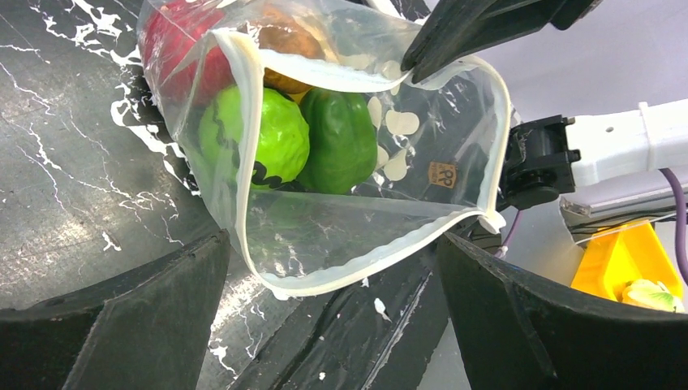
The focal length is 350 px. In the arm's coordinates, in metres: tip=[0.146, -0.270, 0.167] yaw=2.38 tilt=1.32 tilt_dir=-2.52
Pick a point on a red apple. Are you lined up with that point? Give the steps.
Red apple: pixel (180, 22)
Spot straight below the gripper: (213, 283)
Offset right in the picture: about -0.067 m
Offset up in the picture: about 0.142 m
Picture right, in the arm's axes = (cos(yaw), sin(yaw)) = (cos(2.38), sin(2.38)) = (-0.724, 0.690)
Picture up, in the arm's axes = (-sin(yaw), cos(yaw)) = (-0.690, -0.724)
Move = offset right * picture right + offset up * picture up = -0.067 * (-0.724, 0.690) + 0.142 * (-0.690, -0.724) = (-0.049, -0.149) m
New position = tip + move = (0.146, -0.270) + (-0.049, -0.149) = (0.097, -0.419) m
Distance to move = sqrt((-0.049)^2 + (-0.149)^2) = 0.157 m
Lined up (within 0.02 m)? 0.157 >= 0.02, so no
